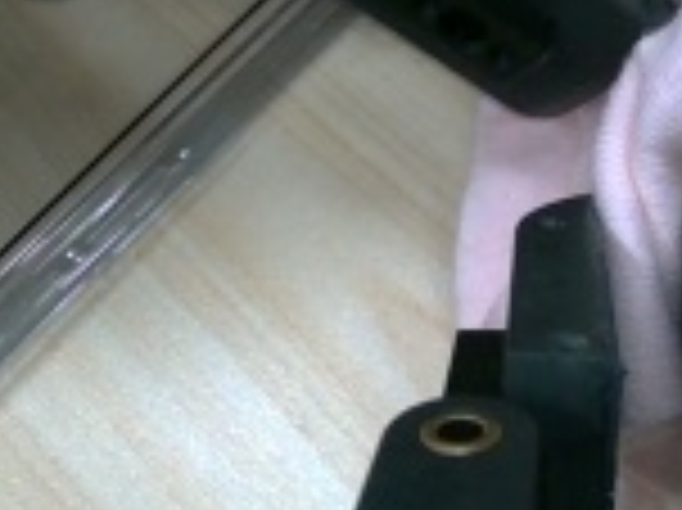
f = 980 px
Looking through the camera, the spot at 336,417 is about 0.147 meters away.
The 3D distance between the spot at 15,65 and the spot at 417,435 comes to 0.142 meters.
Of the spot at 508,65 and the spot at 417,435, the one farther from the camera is the spot at 508,65.
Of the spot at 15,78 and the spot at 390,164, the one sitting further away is the spot at 15,78.
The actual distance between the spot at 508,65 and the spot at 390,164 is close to 0.051 meters.
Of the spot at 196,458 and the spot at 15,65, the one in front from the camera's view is the spot at 196,458.
